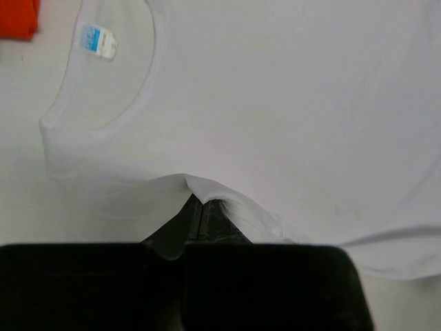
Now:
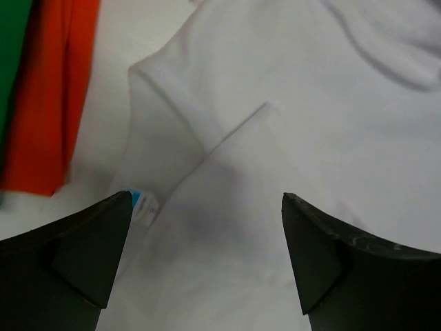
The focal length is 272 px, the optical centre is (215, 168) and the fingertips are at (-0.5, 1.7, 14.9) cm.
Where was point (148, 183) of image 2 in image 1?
[105, 22]
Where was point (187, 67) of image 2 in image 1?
out of view
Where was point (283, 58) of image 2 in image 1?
out of view
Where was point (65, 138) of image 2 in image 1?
out of view
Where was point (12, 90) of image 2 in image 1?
out of view
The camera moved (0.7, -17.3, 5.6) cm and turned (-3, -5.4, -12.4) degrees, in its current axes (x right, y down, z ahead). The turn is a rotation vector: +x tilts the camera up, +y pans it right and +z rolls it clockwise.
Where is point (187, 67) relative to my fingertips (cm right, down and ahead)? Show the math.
Match in image 1: out of view, so can't triangulate
Depth by eye: about 19.0 cm
Right of the camera = (x - centre x) * depth / focal length = (187 - 215) * 19.0 / 272 = -2.0 cm
Down from the camera = (y - centre y) * depth / focal length = (67 - 168) * 19.0 / 272 = -7.1 cm
From the fingertips = (right, down, depth) - fingertips = (-2.0, -7.1, 19.0) - (-0.5, 1.7, 14.9) = (-1.5, -8.8, 4.1) cm
If I closed now, would that point be between the fingertips? no
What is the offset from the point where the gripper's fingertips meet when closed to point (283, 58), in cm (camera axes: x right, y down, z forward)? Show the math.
Match in image 1: out of view, so can't triangulate
Depth by eye: about 19.9 cm
Right of the camera = (x - centre x) * depth / focal length = (283 - 215) * 19.9 / 272 = 5.0 cm
Down from the camera = (y - centre y) * depth / focal length = (58 - 168) * 19.9 / 272 = -8.0 cm
From the fingertips = (right, down, depth) - fingertips = (5.0, -8.0, 19.9) - (-0.5, 1.7, 14.9) = (5.5, -9.7, 5.0) cm
If I closed now, would that point be between the fingertips? no
